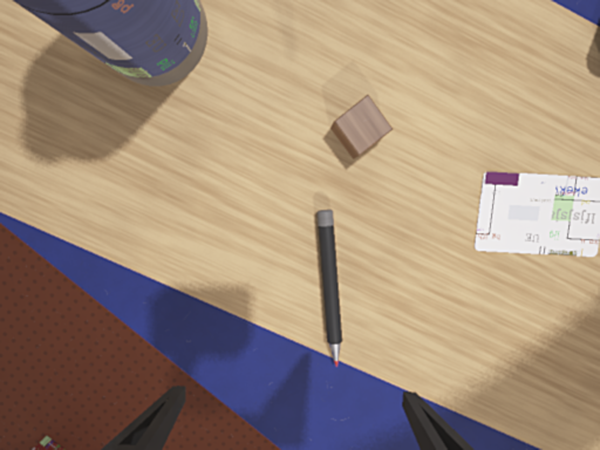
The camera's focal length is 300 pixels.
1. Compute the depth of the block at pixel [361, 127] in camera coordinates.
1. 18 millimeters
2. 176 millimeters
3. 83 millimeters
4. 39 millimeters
2
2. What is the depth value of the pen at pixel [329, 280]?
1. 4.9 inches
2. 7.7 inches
2
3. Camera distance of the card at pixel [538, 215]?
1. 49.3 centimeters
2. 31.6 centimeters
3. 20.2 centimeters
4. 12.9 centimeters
3
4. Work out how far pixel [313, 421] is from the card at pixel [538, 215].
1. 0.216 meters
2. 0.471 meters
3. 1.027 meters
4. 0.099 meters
1
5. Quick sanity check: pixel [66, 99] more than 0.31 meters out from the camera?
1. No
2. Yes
1
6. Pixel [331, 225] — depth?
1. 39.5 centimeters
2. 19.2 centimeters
2
